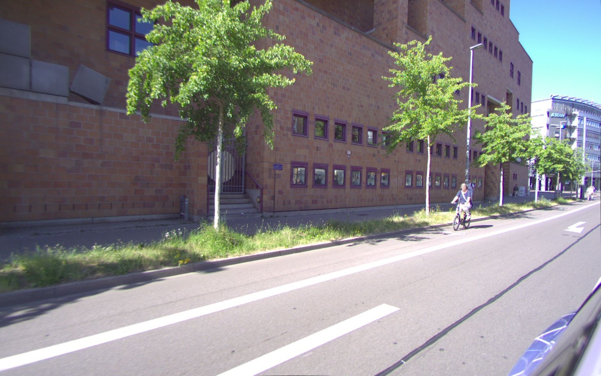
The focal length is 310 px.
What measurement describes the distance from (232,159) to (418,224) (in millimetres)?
7312

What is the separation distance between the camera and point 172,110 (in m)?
12.8

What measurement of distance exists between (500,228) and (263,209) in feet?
28.9

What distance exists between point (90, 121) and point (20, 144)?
1.68 meters

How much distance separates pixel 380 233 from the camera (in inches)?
371

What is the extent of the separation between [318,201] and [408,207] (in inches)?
265

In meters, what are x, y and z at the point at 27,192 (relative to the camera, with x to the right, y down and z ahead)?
(-6.93, 0.20, 8.00)

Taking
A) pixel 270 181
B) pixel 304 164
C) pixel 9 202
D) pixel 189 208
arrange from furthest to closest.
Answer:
pixel 304 164 > pixel 270 181 > pixel 189 208 > pixel 9 202

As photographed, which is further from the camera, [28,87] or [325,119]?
[325,119]

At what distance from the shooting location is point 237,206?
1145 centimetres

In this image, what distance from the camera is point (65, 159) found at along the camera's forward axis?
8.47 m

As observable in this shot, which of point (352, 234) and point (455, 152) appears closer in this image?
point (352, 234)

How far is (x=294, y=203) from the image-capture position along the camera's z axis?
1242 cm

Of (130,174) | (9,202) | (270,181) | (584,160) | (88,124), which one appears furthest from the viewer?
(584,160)

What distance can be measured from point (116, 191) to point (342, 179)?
361 inches

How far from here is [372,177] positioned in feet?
52.7

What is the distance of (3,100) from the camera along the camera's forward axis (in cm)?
767

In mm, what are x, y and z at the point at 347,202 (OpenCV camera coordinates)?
(2375, 820, 14478)

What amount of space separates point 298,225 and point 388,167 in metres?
8.40

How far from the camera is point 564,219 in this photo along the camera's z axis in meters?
14.9

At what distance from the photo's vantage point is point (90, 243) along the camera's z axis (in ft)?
21.7

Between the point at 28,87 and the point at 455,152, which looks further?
the point at 455,152

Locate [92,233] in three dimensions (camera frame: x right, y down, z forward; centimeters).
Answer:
(-506, 116, 770)
